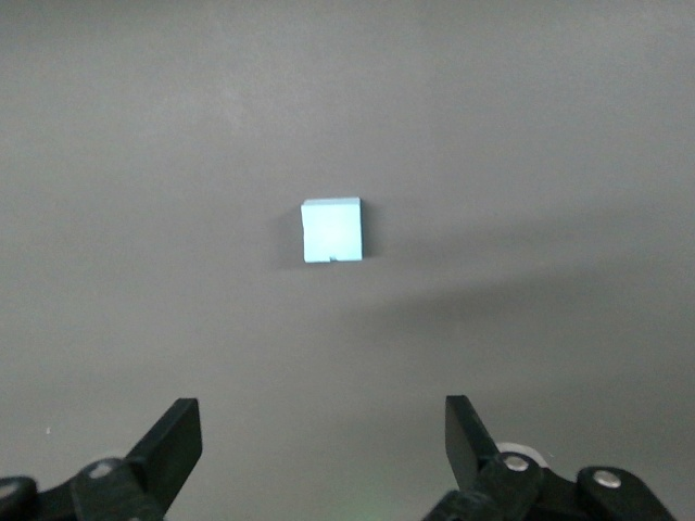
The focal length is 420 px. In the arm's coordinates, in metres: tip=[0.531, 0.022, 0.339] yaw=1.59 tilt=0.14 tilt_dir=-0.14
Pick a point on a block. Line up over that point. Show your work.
Block: pixel (331, 221)
Going straight down, the gripper lands at: (348, 252)
Offset right in the picture: about -0.014 m
Offset up in the picture: about 0.045 m
Picture right, in the arm's axes = (cos(yaw), sin(yaw)) = (cos(1.59), sin(1.59)) = (-0.019, 1.000)
Picture up, in the arm's axes = (-sin(yaw), cos(yaw)) = (-1.000, -0.019)
Move = offset right * picture right + offset up * picture up = -0.014 * (-0.019, 1.000) + 0.045 * (-1.000, -0.019) = (-0.045, -0.015) m
Target = tip + move = (0.531, 0.022) + (-0.045, -0.015) = (0.486, 0.007) m
Distance to move = sqrt((-0.045)^2 + (-0.015)^2) = 0.047 m
Lined up before the move (within 0.02 m)? 0.047 >= 0.02, so no
